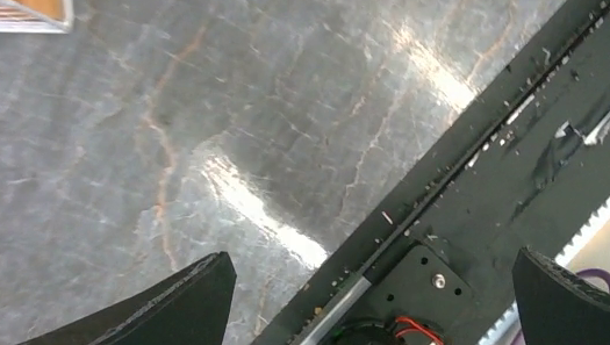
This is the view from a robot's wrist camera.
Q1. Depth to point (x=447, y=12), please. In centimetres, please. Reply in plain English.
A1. Looks like 37.9 cm.

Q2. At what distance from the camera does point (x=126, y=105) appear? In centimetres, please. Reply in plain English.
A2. That's 37.9 cm.

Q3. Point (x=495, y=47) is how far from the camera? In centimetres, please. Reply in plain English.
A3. Somewhere near 38.4 cm.

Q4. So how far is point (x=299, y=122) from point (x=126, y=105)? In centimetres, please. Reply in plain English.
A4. roughly 12.2 cm

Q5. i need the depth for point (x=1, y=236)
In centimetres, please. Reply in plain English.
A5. Depth: 38.6 cm.

